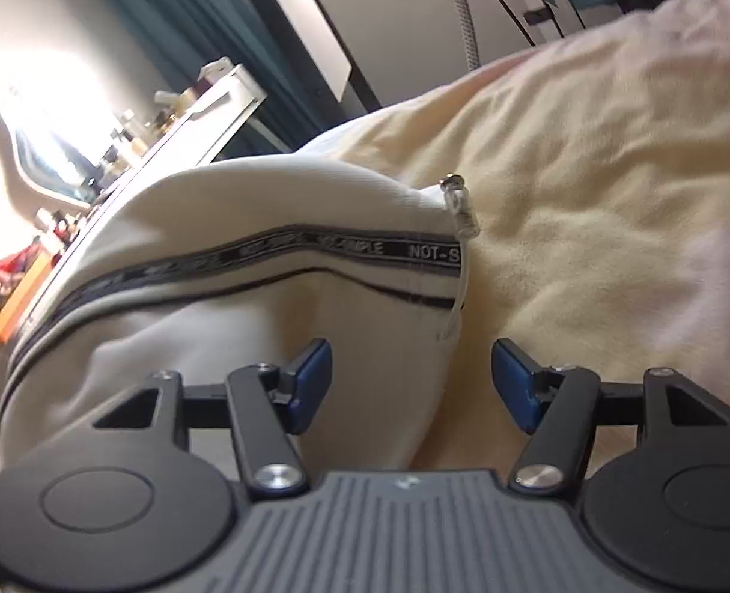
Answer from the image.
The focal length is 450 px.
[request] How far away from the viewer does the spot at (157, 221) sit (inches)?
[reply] approx. 7.4 inches
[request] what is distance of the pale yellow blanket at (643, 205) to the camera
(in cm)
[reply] approx. 16.0 centimetres
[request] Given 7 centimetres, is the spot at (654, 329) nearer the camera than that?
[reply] no
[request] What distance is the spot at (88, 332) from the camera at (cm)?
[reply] approx. 17.2 centimetres
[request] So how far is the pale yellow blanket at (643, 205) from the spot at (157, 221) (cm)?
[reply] approx. 21.5 centimetres
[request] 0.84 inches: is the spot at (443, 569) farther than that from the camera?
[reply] yes
